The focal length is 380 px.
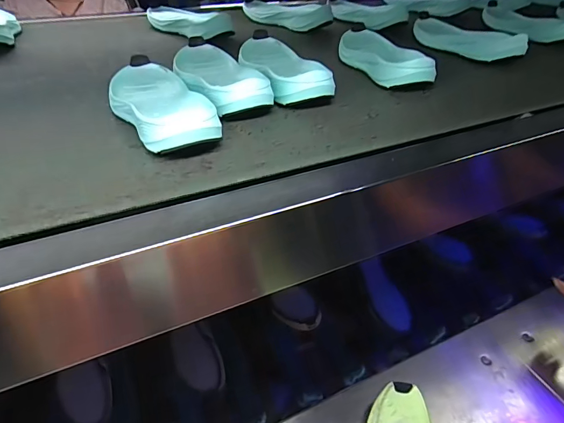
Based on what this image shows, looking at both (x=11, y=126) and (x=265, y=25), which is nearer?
(x=11, y=126)

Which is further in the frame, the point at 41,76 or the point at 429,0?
the point at 429,0

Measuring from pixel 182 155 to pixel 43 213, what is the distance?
5.10 inches

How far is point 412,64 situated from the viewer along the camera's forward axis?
20.05 inches

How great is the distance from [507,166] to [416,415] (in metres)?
0.692

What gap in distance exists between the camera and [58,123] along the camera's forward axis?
43.0 cm

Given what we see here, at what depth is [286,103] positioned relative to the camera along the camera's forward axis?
1.508 ft

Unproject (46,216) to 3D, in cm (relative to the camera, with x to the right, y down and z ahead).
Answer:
(-18.1, 0.4, 29.2)

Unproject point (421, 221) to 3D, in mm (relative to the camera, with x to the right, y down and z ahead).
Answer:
(283, 21, 773)

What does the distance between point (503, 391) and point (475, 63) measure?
54.4 centimetres

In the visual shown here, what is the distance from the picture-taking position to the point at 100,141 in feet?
1.300

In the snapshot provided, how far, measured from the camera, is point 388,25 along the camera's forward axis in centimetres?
77.0

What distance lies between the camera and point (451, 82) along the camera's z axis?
55.4 centimetres

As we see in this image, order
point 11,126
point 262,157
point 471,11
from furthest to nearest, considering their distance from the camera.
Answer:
point 471,11 → point 11,126 → point 262,157

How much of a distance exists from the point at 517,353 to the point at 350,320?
1.041 ft

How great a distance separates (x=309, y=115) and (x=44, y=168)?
28.3 centimetres

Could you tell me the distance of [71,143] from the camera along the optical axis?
1.286 feet

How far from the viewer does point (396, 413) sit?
56.1cm

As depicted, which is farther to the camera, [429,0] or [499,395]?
[429,0]

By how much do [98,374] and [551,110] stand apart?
0.762 m

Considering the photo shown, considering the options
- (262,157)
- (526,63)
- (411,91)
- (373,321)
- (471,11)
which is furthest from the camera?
(471,11)

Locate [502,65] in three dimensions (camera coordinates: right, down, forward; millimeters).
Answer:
(360, -238, 621)

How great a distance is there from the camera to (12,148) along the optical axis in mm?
377
